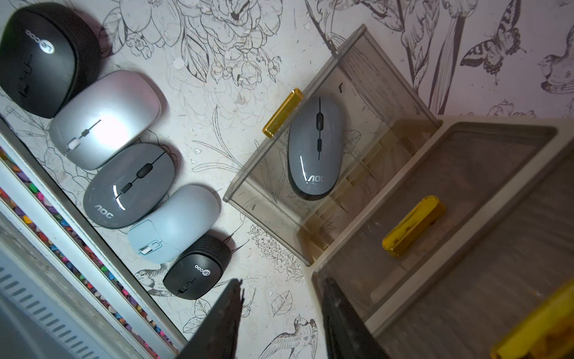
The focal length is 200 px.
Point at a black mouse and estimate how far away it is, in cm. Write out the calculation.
Position in the image: (196, 272)
Endpoints: (177, 296), (220, 240)
Apparent size = √((220 − 177)² + (296 − 240)²) = 71 px
True size ≈ 9.4 cm
Depth = focal length × true size / apparent size = 200 × 9.4 / 71 = 26.5 cm
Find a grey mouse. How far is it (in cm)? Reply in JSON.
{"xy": [132, 181], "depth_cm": 21.0}
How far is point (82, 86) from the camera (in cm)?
19.5
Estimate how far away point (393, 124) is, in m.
0.266
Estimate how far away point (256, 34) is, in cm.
21.6
